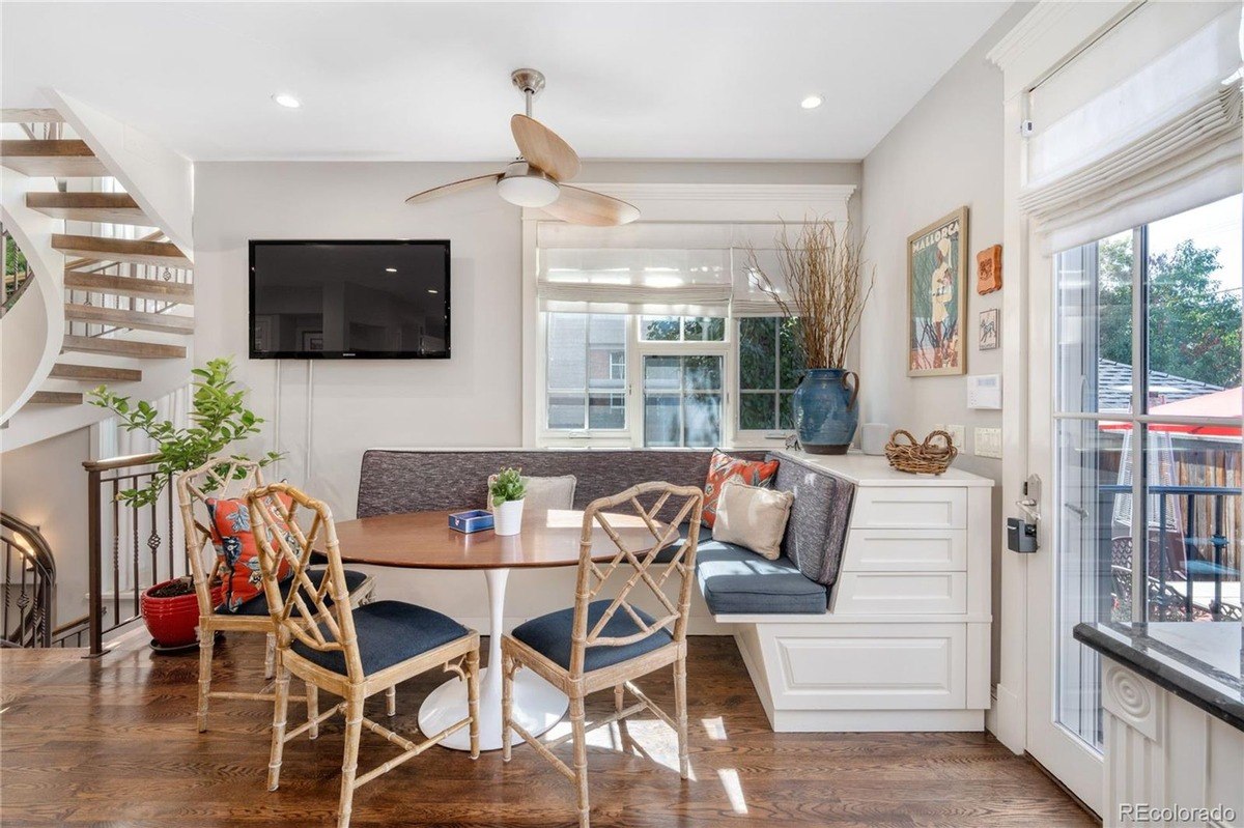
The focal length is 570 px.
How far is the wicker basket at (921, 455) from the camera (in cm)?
218.0
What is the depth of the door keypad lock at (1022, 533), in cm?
189.7
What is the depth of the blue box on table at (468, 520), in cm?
216.4
